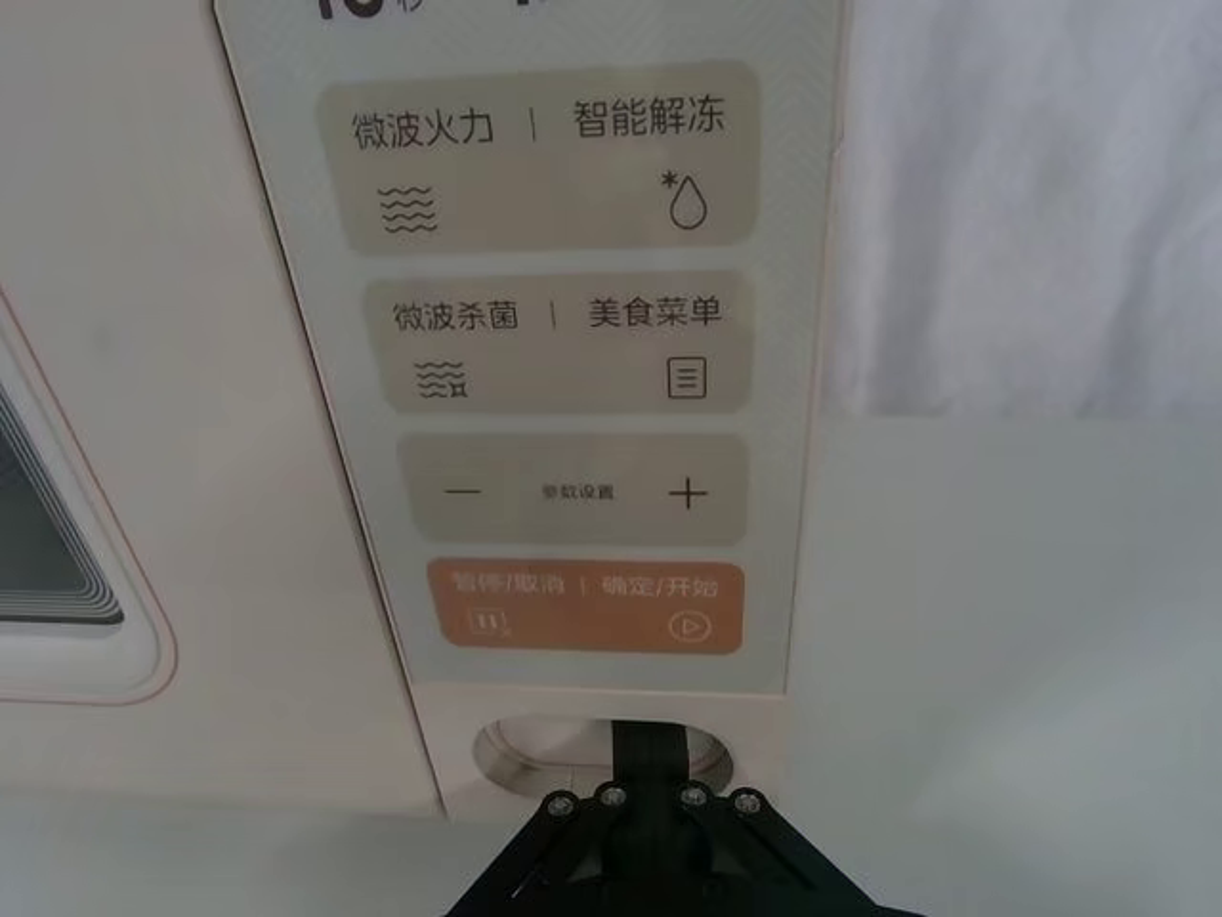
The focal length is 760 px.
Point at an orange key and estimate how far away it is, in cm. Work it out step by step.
Position in the image: (568, 608)
Edge pixels: (433, 602), (742, 609)
Size in pixels = √((742 - 433)² + (609 - 602)²) = 309 px
True size ≈ 5.8 cm
Distance = focal length · true size / size in pixels = 760 · 5.8 / 309 = 14.3 cm
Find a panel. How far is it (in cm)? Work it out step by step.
Position in the image: (554, 362)
Edge pixels: (314, 347), (816, 347)
Size in pixels = 816 - 314 = 502 px
True size ≈ 7.6 cm
Distance = focal length · true size / size in pixels = 760 · 7.6 / 502 = 11.5 cm
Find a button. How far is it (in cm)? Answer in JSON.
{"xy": [571, 749], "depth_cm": 17.3}
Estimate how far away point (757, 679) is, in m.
0.146
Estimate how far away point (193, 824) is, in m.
0.202
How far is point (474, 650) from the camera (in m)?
0.150
